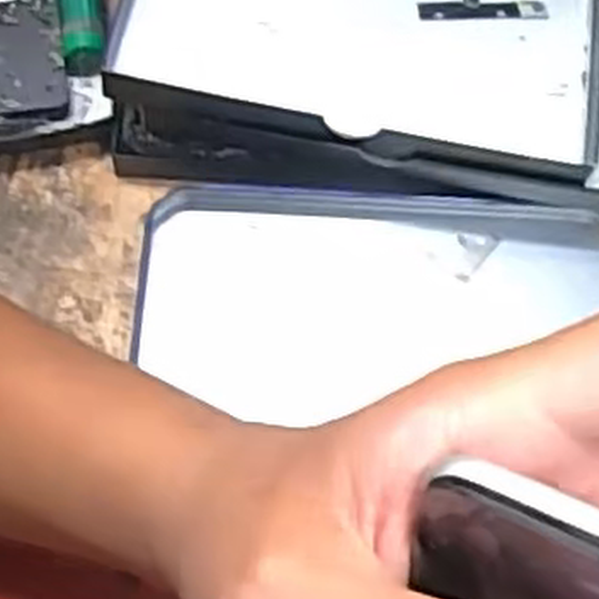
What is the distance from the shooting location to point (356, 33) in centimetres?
42.8

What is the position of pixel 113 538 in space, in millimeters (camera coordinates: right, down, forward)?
(-46, 58, 280)

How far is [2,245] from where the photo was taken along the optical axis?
0.42m

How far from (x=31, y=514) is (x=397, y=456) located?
0.12 m

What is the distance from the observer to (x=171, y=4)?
0.42 meters

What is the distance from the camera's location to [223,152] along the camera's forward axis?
42.5 centimetres

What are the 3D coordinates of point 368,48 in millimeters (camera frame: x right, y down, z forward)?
(26, -95, 428)

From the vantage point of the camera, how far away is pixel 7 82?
0.43m

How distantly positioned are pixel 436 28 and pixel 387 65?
0.082 feet

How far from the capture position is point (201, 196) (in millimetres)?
427

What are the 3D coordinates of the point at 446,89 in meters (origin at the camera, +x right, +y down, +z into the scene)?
(0.055, -0.079, 0.427)

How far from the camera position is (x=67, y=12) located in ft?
1.47

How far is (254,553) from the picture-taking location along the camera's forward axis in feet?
0.69

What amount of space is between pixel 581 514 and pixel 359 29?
0.27 meters

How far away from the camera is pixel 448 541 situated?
214 mm
